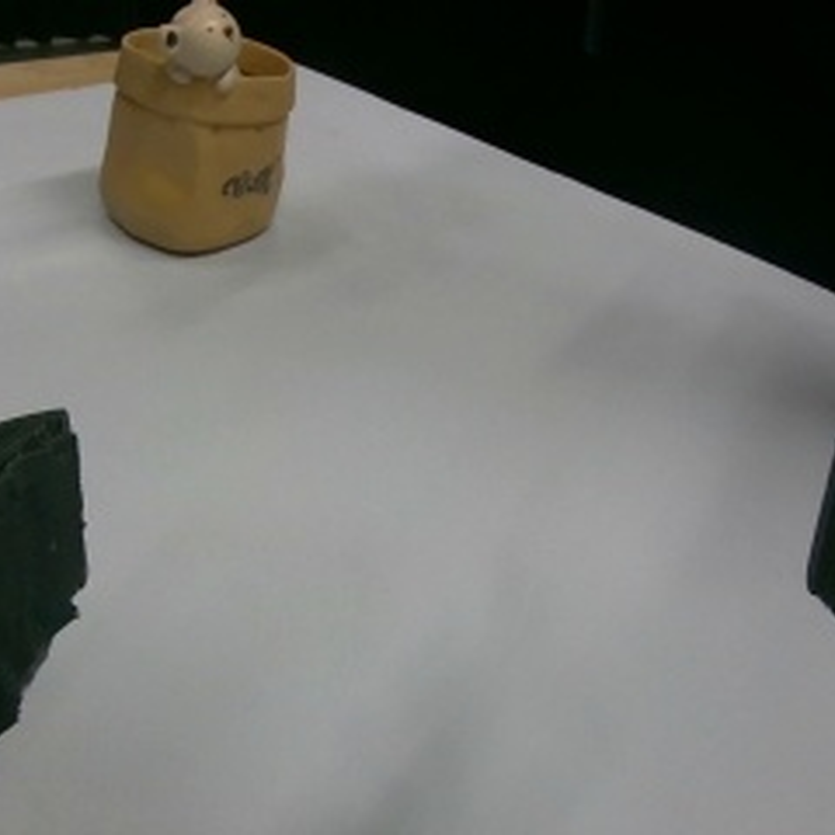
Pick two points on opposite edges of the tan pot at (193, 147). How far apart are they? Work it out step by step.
Physical size ~ 7.3 cm
Edge pixels: (181, 253), (205, 80)
Size in pixels = sqrt((205 - 181)**2 + (253 - 80)**2) = 175 px
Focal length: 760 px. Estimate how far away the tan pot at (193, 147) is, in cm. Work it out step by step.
Distance = focal length * physical size / size in pixels = 760 * 7.3 / 175 = 31.7 cm
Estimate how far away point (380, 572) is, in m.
0.226
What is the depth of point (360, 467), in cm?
25.9
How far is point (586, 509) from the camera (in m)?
0.269
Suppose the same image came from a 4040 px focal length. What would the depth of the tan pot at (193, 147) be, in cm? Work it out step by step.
Distance = focal length * physical size / size in pixels = 4040 * 7.3 / 175 = 168.5 cm
